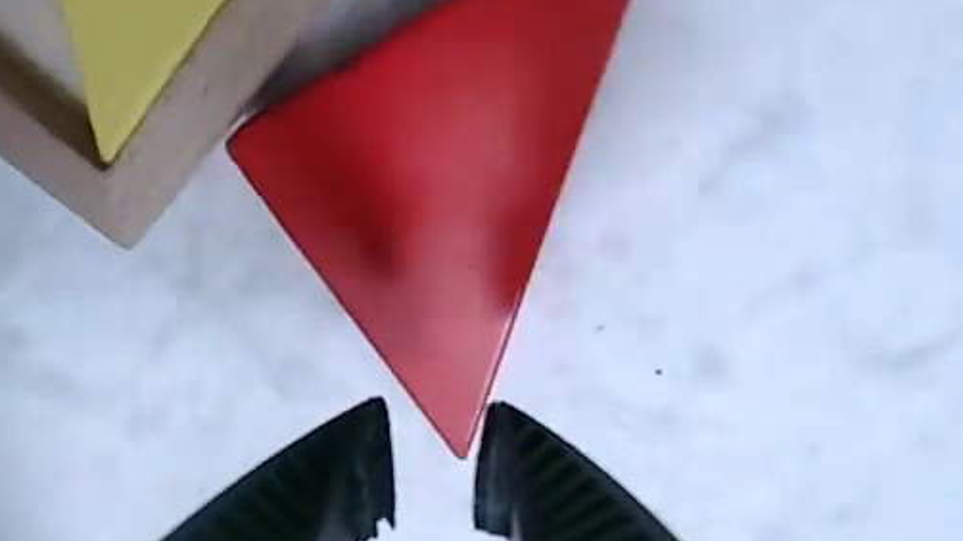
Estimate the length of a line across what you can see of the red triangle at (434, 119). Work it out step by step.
True span ≈ 3.9 cm
Endpoints: (315, 77), (568, 167)
Span in the image = sqrt((568 - 315)^2 + (167 - 77)^2) = 269 px
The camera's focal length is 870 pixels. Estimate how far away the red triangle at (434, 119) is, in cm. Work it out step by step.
Distance from the camera = focal length * true span / span in the image = 870 * 3.9 / 269 = 12.6 cm
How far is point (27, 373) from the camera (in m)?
0.168
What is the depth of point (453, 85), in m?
0.123
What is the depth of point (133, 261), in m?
0.153
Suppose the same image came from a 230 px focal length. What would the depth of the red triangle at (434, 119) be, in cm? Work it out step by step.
Distance from the camera = focal length * true span / span in the image = 230 * 3.9 / 269 = 3.3 cm
